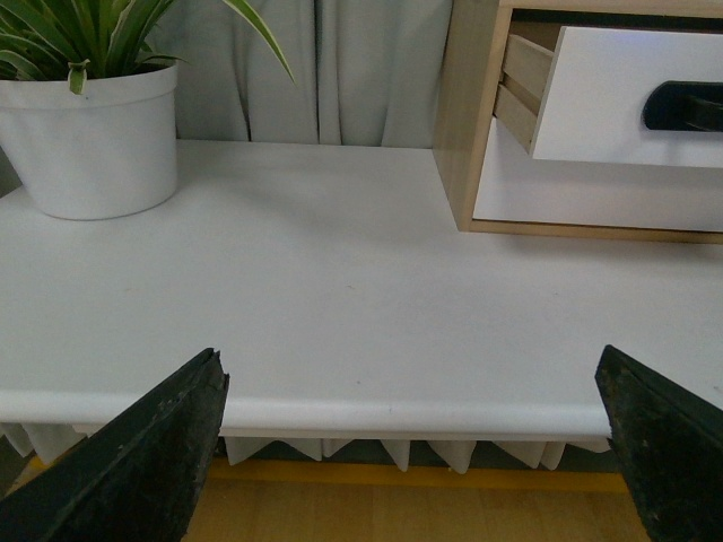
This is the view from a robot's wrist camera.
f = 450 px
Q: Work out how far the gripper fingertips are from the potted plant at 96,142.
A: 16.0 in, roughly.
